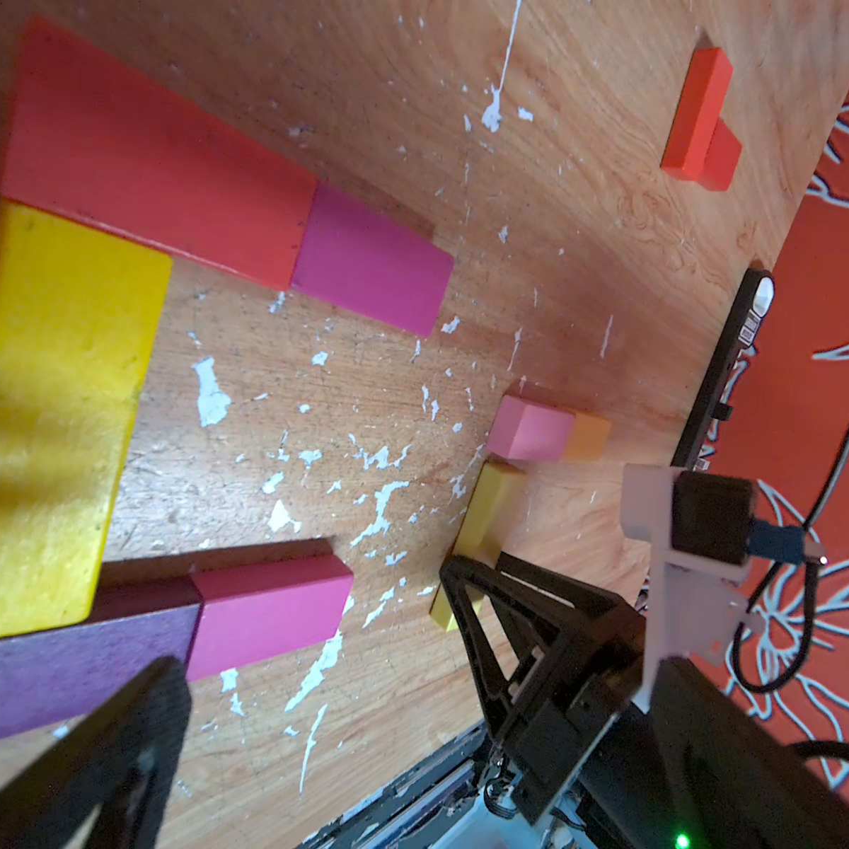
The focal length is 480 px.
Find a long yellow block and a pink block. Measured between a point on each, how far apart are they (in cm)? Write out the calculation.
Long yellow block: at (72, 305), depth ~ 9.8 cm
Pink block: at (270, 605), depth ~ 16.2 cm
Offset in the image plane ~ 8.5 cm
Depth offset = 16.2 - 9.8 = 6.4 cm
Distance = sqrt(offset in the image plane**2 + depth offset**2) = sqrt(8.5**2 + 6.4**2) = 10.6 cm
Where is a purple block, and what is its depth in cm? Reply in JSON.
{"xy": [369, 267], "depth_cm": 14.4}
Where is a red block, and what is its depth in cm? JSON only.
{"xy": [119, 157], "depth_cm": 9.5}
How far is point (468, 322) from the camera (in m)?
0.209
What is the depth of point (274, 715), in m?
0.205
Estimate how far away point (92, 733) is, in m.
0.073
